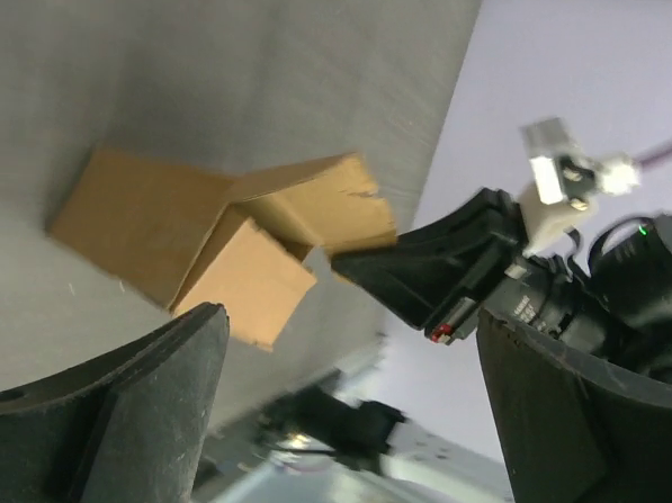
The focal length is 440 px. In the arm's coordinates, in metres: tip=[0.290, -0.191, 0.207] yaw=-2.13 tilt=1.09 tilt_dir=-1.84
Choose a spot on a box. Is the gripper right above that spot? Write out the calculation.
Box: pixel (186, 233)
Spot straight below the gripper: (23, 188)
Error right in the image ≈ 0.024 m
Error up in the image ≈ -0.014 m
Image right, in the arm's axes = (cos(yaw), sin(yaw)) = (cos(-2.13), sin(-2.13)) = (-0.531, -0.848)
Image up, in the arm's axes = (-sin(yaw), cos(yaw)) = (0.848, -0.531)
Move = error right × image right + error up × image up = 0.024 × (-0.531, -0.848) + (-0.014) × (0.848, -0.531) = (-0.025, -0.013) m
New position = tip + move = (0.290, -0.191) + (-0.025, -0.013) = (0.265, -0.204) m
Length of the move = √((-0.025)² + (-0.013)²) = 0.028 m
Lined up (within 0.02 m)? 0.028 ≥ 0.02, so no
